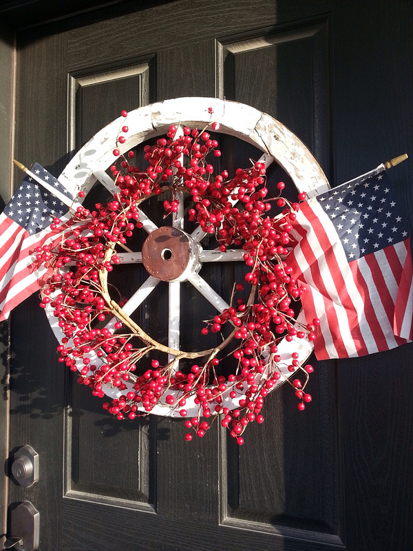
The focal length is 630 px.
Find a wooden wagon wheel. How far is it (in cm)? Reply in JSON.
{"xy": [175, 235], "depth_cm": 105.2}
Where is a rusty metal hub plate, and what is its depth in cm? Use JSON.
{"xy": [166, 253], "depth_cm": 106.4}
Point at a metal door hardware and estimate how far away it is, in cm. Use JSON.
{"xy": [25, 465], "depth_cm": 120.6}
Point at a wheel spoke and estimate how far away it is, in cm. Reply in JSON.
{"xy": [173, 317], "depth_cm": 109.5}
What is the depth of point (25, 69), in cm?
129.7
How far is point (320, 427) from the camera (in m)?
1.045
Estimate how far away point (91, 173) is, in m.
1.137
